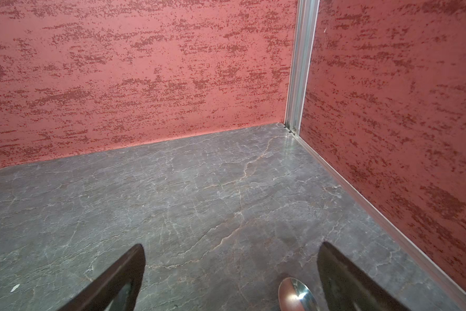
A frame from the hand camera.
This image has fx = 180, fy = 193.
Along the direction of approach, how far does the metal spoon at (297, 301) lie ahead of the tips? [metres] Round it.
The metal spoon at (297, 301): 0.03 m.
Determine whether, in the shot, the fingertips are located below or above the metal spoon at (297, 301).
In the shot, the fingertips are above the metal spoon at (297, 301).
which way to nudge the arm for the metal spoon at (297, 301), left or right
The answer is right.
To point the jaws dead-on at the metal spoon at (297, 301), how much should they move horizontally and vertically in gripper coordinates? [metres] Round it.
The gripper should go 0.07 m right and 0.10 m down.
